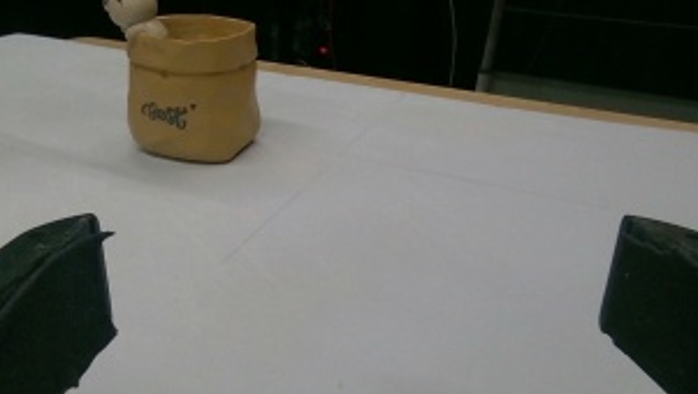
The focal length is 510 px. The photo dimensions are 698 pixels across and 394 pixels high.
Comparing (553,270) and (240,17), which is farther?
(240,17)

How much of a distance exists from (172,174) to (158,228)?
6.1 cm

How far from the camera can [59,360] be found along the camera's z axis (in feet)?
0.228

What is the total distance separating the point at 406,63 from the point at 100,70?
1438 mm

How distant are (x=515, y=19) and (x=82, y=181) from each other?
63.84 inches

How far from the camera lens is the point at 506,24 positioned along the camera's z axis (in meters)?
1.665

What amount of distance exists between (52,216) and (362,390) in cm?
18.9

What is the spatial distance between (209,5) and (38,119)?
1.226 meters

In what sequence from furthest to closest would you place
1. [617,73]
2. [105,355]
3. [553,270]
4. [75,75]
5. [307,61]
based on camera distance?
1. [307,61]
2. [617,73]
3. [75,75]
4. [553,270]
5. [105,355]

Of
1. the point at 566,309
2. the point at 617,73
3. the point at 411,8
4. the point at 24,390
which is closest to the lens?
the point at 24,390

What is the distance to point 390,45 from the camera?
1.833 meters

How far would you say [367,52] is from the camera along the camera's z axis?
1961 millimetres

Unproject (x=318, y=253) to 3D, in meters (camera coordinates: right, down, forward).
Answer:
(-0.015, 0.027, 0.237)

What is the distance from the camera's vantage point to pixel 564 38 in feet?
5.351

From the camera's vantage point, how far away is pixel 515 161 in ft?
1.120

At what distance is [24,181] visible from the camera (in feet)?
0.929

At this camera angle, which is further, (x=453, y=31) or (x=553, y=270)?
(x=453, y=31)

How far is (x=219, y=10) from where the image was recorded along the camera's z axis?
1514 millimetres

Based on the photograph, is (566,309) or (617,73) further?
(617,73)

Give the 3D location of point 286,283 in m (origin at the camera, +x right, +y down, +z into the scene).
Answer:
(-0.027, 0.038, 0.216)

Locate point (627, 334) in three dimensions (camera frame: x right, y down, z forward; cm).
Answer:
(4.7, 2.4, 8.8)

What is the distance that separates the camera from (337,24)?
210.4 centimetres

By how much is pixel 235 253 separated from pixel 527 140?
0.786 ft
